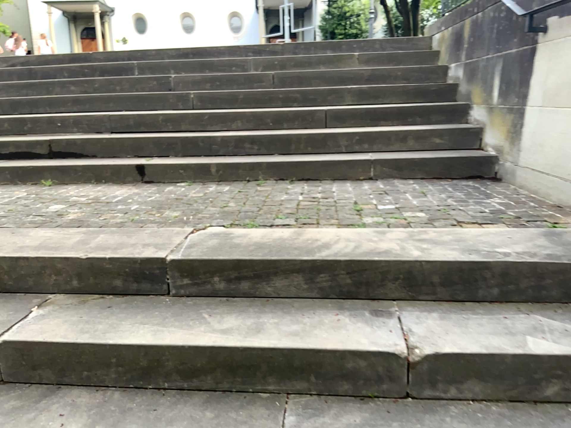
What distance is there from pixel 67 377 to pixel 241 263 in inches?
24.5

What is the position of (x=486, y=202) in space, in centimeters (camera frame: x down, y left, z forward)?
(-5, -97, 226)

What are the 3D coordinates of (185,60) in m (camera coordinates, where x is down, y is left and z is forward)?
(-1.51, 0.94, 4.71)

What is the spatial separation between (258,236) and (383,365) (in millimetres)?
757

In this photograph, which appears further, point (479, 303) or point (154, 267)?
point (154, 267)

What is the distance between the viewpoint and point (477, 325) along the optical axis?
4.66 ft

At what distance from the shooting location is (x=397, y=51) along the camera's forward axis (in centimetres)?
427

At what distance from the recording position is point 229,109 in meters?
3.89

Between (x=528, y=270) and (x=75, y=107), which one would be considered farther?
(x=75, y=107)

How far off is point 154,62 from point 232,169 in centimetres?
210

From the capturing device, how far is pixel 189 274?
165 cm

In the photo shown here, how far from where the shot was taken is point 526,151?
8.49ft

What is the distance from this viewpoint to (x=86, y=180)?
3.11 metres

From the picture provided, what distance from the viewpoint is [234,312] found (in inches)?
61.5

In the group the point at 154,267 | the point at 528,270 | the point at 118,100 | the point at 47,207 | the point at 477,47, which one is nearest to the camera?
the point at 528,270

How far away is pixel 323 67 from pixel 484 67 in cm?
139

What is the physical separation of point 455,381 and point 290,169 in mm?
2047

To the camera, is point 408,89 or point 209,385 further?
point 408,89

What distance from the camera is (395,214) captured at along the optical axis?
2137mm

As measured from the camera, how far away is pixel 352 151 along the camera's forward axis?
10.5 feet

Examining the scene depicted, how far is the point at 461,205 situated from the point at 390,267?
2.83ft

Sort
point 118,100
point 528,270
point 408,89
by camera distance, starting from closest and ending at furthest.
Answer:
point 528,270
point 408,89
point 118,100

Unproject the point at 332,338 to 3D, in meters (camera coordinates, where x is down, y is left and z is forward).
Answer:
(0.36, -0.15, 1.37)
